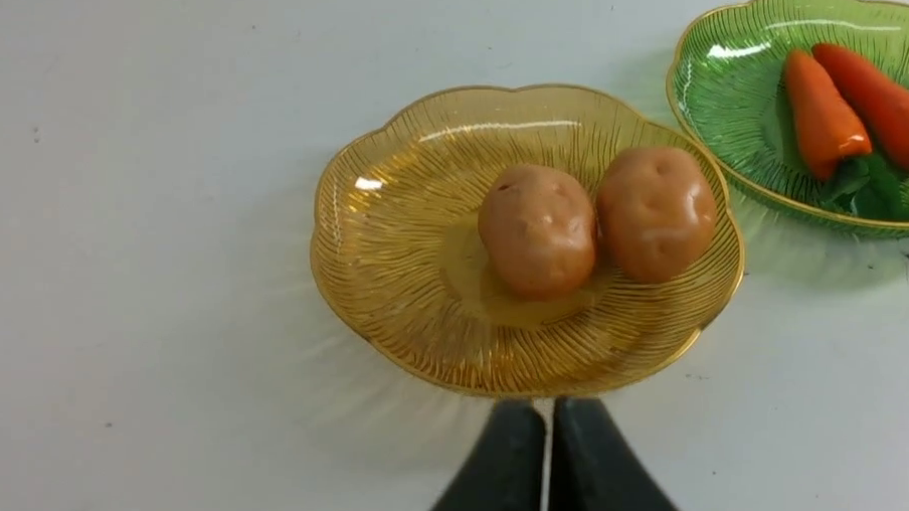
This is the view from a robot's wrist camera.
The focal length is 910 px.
Operator: Pushing the potatoes in a straight line until it touches the carrots: which way does the potatoes travel in the camera's view, left or right?
Robot: right
Operator: Suppose the frame gets spun around a half turn. Would the carrots then be to the right or left of the potatoes?
Robot: left
